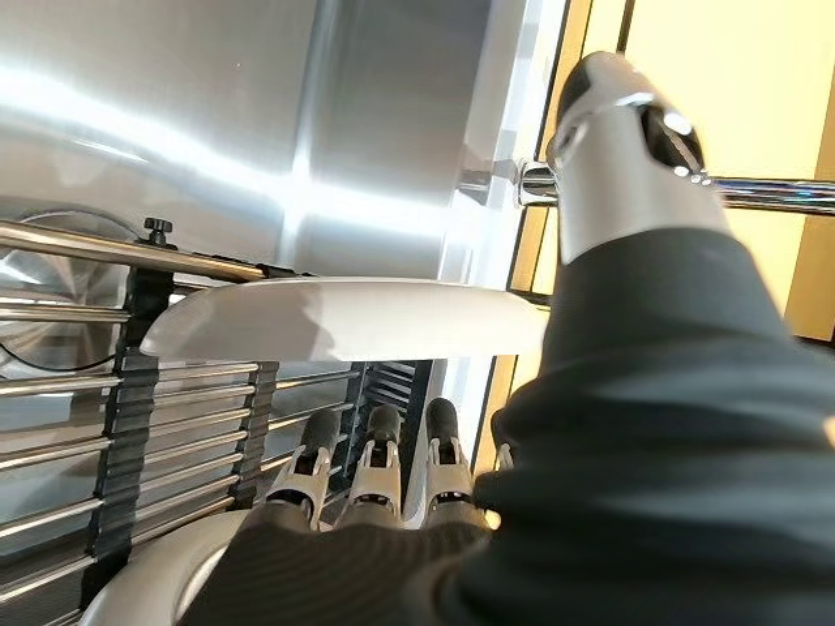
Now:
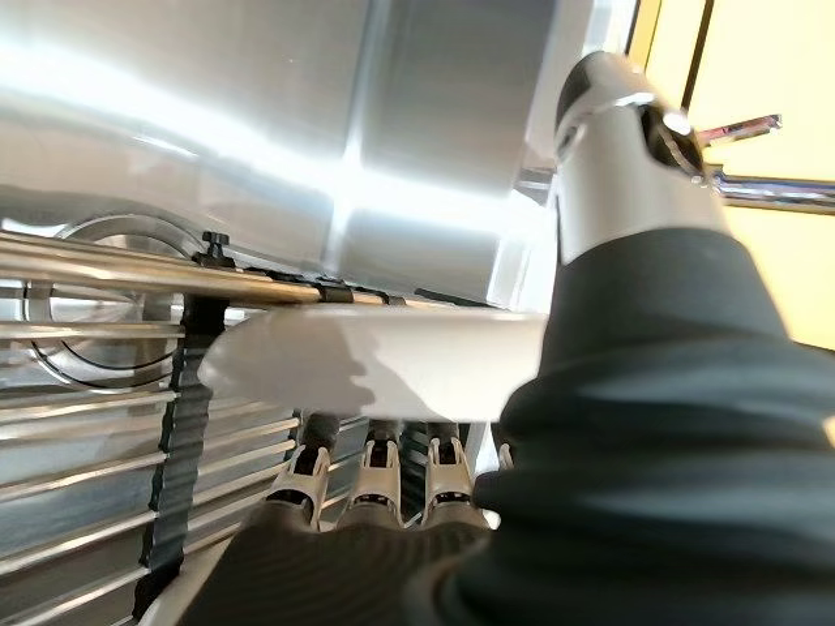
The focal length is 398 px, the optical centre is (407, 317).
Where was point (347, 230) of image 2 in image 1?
[299, 235]
